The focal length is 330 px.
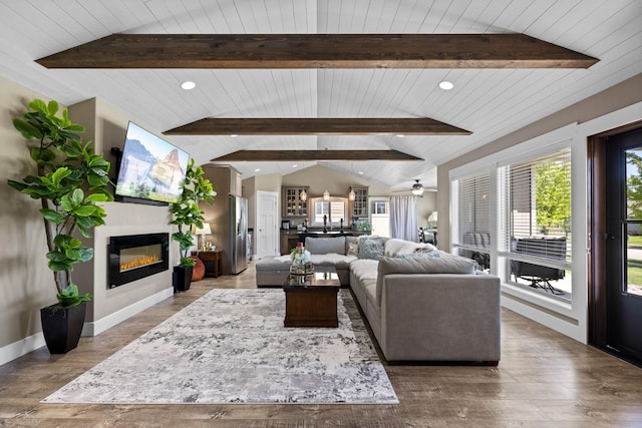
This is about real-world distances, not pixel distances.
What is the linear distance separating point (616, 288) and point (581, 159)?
1211 millimetres

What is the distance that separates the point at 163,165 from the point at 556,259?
193 inches

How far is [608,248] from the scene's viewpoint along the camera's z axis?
119 inches

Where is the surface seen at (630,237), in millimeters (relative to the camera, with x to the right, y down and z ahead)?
(2659, 198, 2842)

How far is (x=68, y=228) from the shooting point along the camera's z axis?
3381 millimetres

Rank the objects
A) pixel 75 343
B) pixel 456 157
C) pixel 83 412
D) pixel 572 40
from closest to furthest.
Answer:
pixel 83 412, pixel 572 40, pixel 75 343, pixel 456 157

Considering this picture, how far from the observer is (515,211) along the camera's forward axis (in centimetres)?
439

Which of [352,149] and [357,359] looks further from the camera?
[352,149]

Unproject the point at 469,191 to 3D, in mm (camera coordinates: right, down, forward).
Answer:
(2513, -372, 5578)

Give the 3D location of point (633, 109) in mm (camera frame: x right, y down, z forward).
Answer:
(2491, -832, 2637)

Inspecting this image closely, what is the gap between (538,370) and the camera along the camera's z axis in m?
2.55

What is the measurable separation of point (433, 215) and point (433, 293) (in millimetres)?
9380

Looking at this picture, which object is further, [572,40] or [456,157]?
[456,157]

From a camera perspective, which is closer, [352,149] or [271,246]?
[352,149]

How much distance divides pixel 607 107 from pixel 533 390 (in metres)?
2.47

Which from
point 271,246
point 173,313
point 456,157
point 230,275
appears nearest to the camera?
point 173,313

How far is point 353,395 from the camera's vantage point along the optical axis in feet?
7.07

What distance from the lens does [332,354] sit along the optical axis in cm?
281

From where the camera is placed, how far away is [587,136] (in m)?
3.12

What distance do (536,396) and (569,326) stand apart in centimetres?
154

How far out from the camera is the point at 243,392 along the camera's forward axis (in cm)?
220

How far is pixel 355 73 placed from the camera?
157 inches

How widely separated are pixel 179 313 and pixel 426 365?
9.83ft
